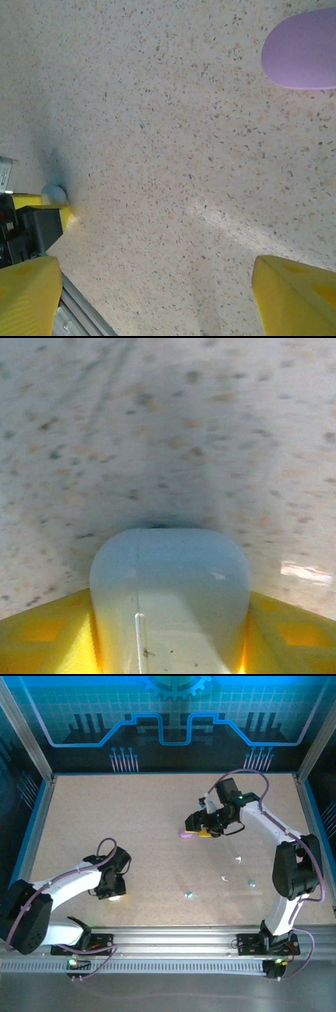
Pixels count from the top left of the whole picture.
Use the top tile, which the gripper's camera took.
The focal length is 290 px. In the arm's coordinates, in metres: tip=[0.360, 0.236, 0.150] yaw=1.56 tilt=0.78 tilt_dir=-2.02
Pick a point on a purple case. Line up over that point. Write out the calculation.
Purple case: pixel (325, 47)
Going straight down, the gripper lands at: (290, 190)
Error right in the picture ≈ 0.021 m
Error up in the picture ≈ 0.085 m
Picture right, in the arm's axes = (cos(yaw), sin(yaw)) = (cos(1.56), sin(1.56)) = (0.011, 1.000)
Picture up, in the arm's axes = (-sin(yaw), cos(yaw)) = (-1.000, 0.011)
Move = error right · picture right + error up · picture up = 0.021 · (0.011, 1.000) + 0.085 · (-1.000, 0.011) = (-0.085, 0.022) m
New position = tip + move = (0.360, 0.236) + (-0.085, 0.022) = (0.275, 0.258) m
Length of the move = √((-0.085)² + 0.022²) = 0.088 m
Lined up before the move (within 0.02 m)? 0.088 ≥ 0.02, so no
